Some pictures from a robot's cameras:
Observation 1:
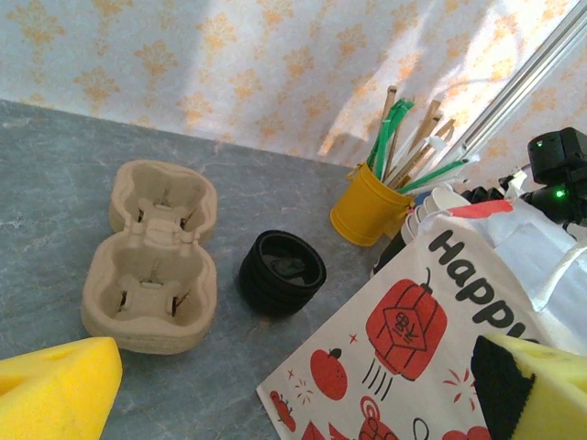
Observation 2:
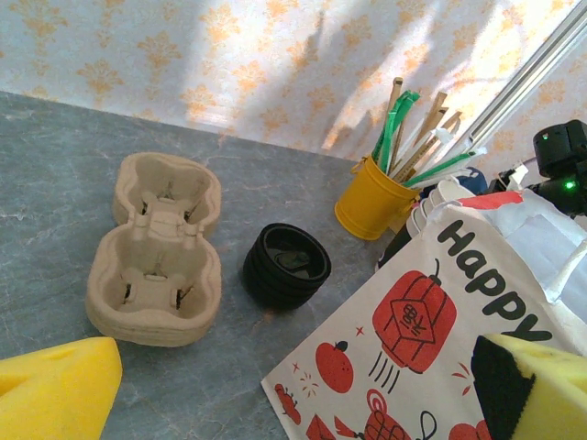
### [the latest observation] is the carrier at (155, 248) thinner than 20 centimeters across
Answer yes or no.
Yes

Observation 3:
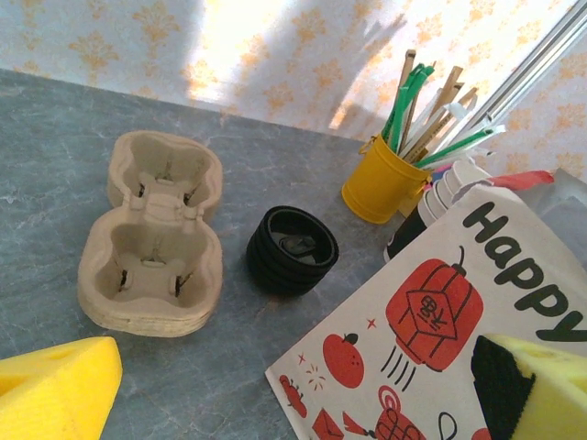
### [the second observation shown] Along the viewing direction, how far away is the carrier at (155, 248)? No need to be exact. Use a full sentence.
The camera is separated from the carrier at (155, 248) by 33 centimeters.

